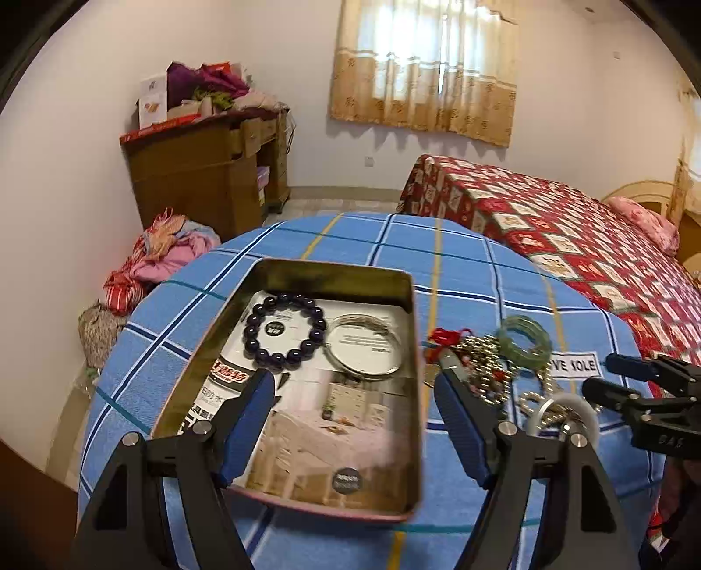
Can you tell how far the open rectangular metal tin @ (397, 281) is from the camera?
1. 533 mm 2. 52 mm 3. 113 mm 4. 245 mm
4
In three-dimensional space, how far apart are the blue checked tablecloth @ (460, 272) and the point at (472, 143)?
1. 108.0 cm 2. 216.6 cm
2
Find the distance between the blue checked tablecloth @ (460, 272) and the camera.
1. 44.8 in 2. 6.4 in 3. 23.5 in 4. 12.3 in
4
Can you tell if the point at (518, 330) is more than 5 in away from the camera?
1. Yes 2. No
1
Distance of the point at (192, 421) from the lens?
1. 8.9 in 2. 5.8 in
2
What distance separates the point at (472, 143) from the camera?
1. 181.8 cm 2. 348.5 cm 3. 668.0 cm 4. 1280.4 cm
1
